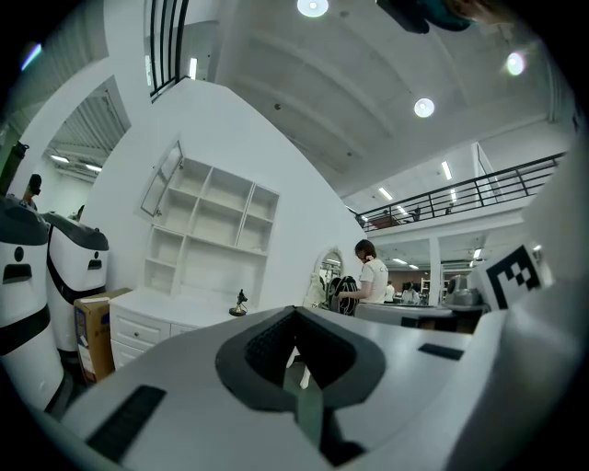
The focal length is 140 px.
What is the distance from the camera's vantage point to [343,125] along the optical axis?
3.729 meters

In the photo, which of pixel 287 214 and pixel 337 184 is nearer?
pixel 287 214

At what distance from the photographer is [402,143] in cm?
358.4

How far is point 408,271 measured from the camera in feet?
19.602

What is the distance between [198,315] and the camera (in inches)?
29.39

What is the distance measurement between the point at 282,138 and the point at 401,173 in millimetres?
4702

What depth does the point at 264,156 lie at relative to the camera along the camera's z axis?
5.332ft

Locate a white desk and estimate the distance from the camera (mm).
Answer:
[175, 308], 693 mm

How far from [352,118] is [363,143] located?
0.987 metres

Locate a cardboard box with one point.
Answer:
(91, 330)

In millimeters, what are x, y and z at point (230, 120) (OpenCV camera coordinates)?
(-833, -1548, 1446)

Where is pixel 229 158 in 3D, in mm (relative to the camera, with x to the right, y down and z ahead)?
(-722, -890, 1385)

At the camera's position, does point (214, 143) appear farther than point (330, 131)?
No

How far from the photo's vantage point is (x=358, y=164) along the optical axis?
15.936 feet

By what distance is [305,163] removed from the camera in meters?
1.979

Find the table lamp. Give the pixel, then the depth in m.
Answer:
(240, 303), 0.994 m

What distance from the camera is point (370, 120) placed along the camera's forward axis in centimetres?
336.0

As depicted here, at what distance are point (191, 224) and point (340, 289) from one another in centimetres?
157.7

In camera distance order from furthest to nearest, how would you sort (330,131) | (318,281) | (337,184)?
(337,184) > (330,131) > (318,281)

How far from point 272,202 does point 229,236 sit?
0.586 m
